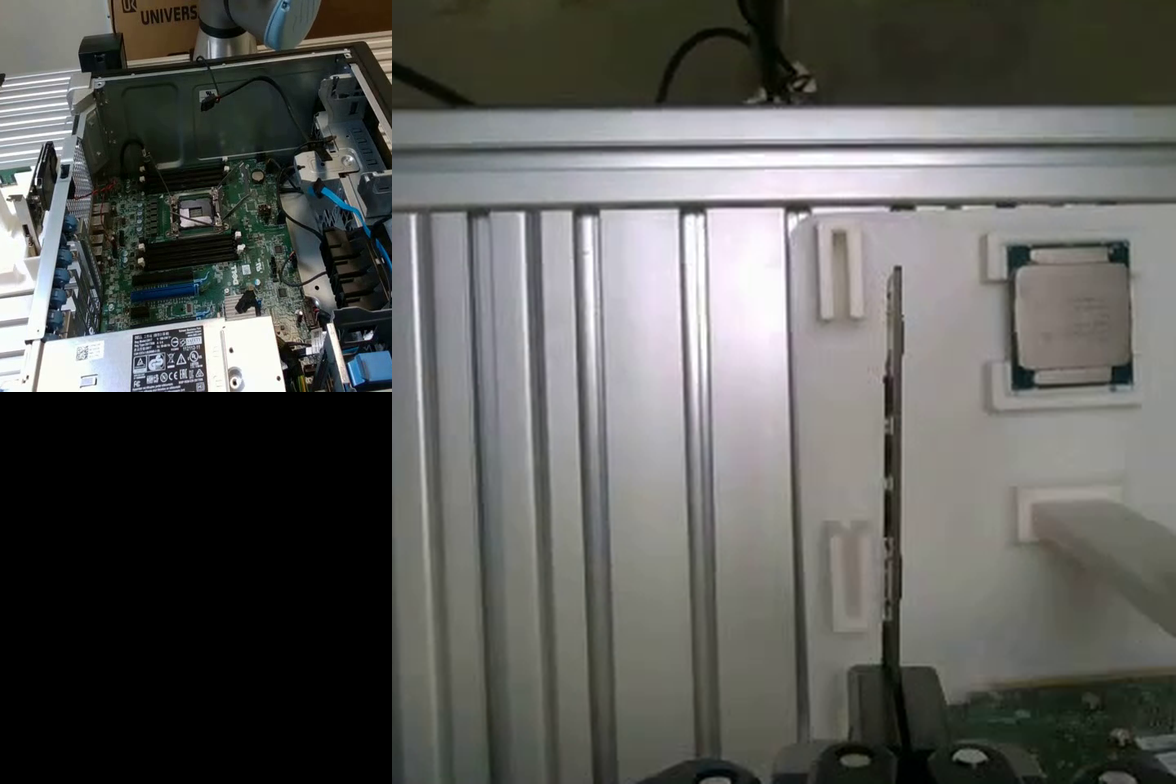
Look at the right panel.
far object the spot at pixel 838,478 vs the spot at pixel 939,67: The spot at pixel 939,67.
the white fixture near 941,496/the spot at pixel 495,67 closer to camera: The white fixture near 941,496.
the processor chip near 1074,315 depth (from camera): 29.8 centimeters.
